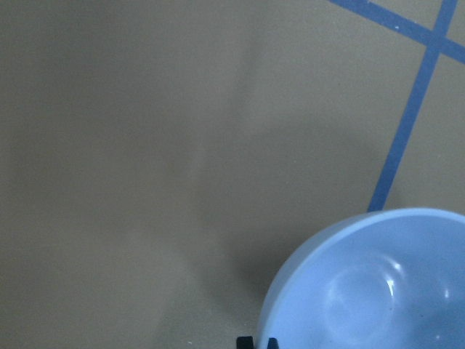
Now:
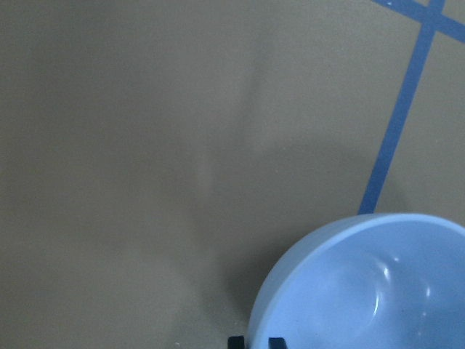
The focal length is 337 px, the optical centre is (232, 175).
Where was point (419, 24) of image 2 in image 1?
[424, 46]
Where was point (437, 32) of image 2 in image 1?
[441, 54]
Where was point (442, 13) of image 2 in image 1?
[446, 37]
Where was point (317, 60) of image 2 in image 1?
[328, 79]
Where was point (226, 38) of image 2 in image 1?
[245, 57]
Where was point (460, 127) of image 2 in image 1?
[461, 143]
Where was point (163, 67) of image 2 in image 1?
[186, 83]
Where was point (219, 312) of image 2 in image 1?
[231, 311]
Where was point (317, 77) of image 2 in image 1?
[328, 94]
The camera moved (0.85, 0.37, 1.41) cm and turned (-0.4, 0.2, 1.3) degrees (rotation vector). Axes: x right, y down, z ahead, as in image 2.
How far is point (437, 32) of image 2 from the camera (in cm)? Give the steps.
Same point in image 1: (441, 54)
Lens distortion: small
Corrected for the turn = (441, 54) rotated by (0.4, -0.2, -1.3) degrees = (437, 47)
Disparity in y = 47 − 32 = 15 px
Pixels from centre = 47 − 175 = -128 px
Depth = (focal length × move down − pixels from centre × move ahead) ÷ disparity = (337 × 0.37 − (-128) × 1.41) ÷ 15 = (124.69 − (-180.48)) ÷ 15 = 305.17 ÷ 15 = 20.3 cm
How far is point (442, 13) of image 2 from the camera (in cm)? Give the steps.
Same point in image 1: (446, 37)
Lens distortion: small
Corrected for the turn = (446, 37) rotated by (0.4, -0.2, -1.3) degrees = (442, 30)
Disparity in y = 30 − 13 = 17 px
Pixels from centre = 30 − 175 = -145 px
Depth = (focal length × move down − pixels from centre × move ahead) ÷ disparity = (337 × 0.37 − (-145) × 1.41) ÷ 17 = (124.69 − (-204.45)) ÷ 17 = 329.14 ÷ 17 = 19.4 cm
